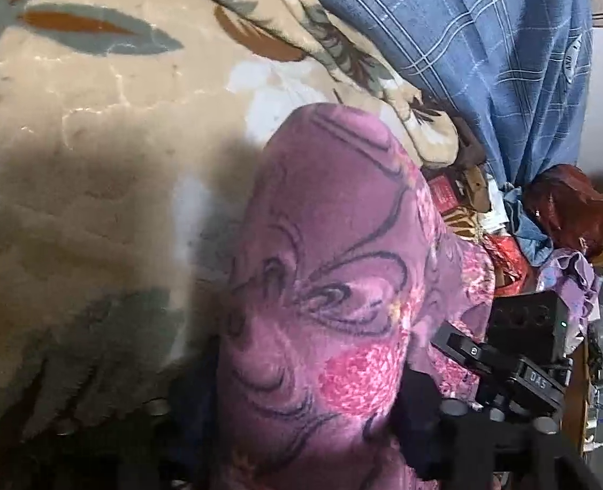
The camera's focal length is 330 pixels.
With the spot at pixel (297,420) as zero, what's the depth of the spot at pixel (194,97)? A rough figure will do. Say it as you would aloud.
two inches
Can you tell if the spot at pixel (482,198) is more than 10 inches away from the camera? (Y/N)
Y
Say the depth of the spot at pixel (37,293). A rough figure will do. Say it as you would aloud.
three inches
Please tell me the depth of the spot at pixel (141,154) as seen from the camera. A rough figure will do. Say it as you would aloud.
four inches
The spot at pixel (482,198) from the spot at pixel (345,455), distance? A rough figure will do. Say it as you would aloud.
twenty-one inches
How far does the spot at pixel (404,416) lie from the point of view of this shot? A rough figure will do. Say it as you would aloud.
three inches
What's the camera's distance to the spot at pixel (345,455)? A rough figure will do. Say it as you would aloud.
three inches
